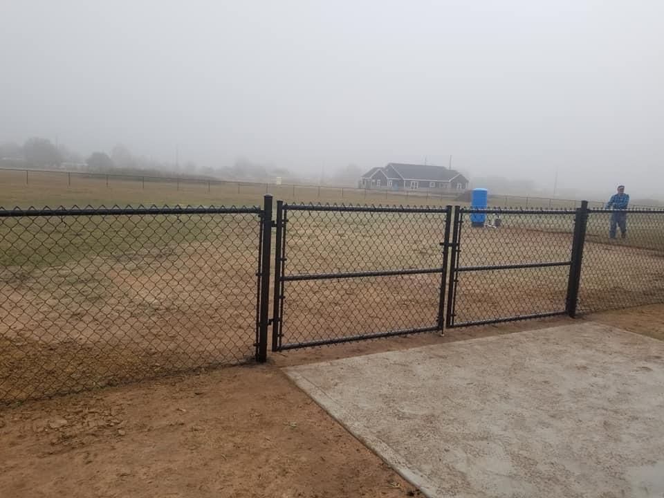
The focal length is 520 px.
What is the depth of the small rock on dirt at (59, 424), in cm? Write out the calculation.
Endpoints: (49, 425), (68, 422)
Physical size ≈ 13.0 cm
Size in the image = √((68 − 49)² + (425 − 422)²) = 19 px
Depth = focal length × physical size ÷ size in the image = 520 × 13.0 ÷ 19 = 355.8 cm
